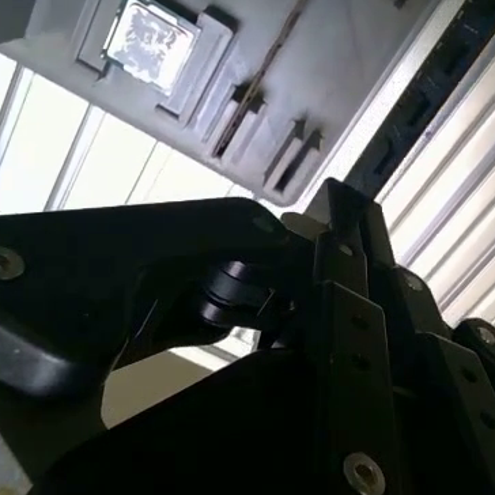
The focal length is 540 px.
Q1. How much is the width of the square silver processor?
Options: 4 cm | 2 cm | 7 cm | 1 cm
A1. 4 cm

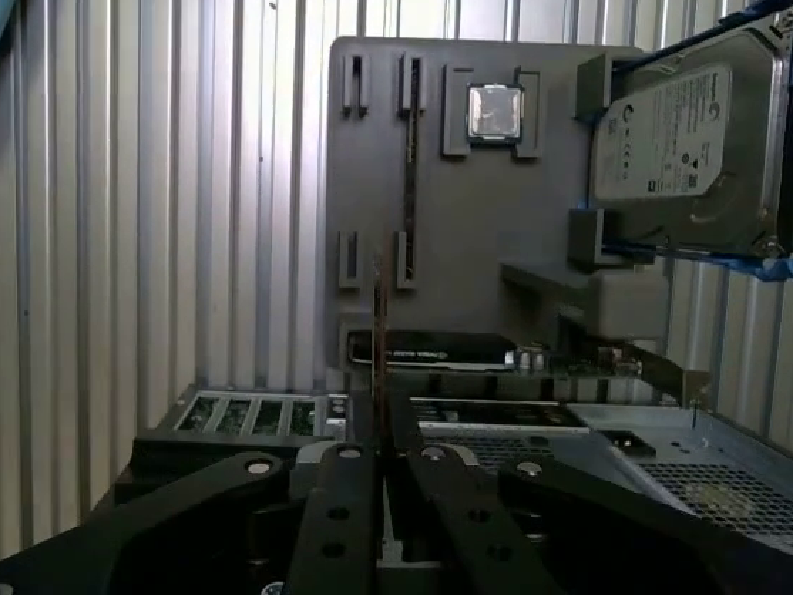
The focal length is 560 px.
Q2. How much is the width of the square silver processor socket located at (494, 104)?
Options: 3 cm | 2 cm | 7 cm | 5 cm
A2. 3 cm

